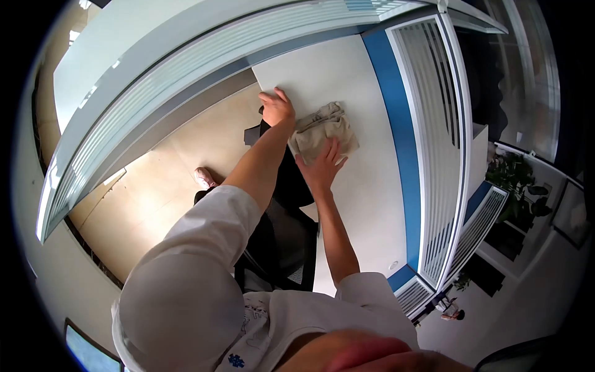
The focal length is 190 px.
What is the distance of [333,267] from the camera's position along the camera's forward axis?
47.0 cm

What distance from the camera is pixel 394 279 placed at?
3.522 ft

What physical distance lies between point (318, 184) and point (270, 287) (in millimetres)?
380

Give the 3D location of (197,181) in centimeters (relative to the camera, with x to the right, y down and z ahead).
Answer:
(-78.9, 2.1, 119.6)

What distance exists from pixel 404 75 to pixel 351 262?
58.8 cm

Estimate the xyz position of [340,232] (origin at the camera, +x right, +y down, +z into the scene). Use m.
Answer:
(0.087, 0.148, 0.499)

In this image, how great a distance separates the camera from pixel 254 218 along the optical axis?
0.233 meters

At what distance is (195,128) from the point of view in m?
1.048

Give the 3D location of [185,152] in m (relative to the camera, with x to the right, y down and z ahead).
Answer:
(-0.852, -0.176, 1.117)

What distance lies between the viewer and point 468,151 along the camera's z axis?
40.8cm

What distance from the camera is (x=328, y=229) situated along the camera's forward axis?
503 millimetres

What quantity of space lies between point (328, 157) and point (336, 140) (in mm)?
65

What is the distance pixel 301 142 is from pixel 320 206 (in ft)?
0.675

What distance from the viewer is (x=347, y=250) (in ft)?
1.562

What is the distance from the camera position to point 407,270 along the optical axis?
1.122 metres

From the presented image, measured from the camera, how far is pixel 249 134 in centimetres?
78.1

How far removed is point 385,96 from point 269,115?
0.441 meters
